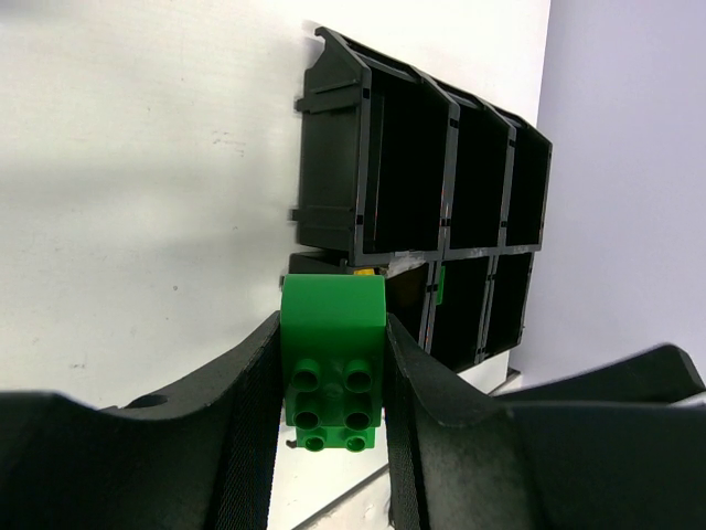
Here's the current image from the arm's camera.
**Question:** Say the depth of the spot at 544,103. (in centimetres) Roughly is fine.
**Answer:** about 70 cm

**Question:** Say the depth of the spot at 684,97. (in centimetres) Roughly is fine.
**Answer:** about 58 cm

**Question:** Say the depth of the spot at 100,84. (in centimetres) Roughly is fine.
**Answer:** about 25 cm

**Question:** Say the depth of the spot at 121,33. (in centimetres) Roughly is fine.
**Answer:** about 26 cm

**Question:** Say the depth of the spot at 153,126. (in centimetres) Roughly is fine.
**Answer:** about 28 cm

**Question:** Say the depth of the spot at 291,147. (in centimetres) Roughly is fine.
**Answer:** about 36 cm

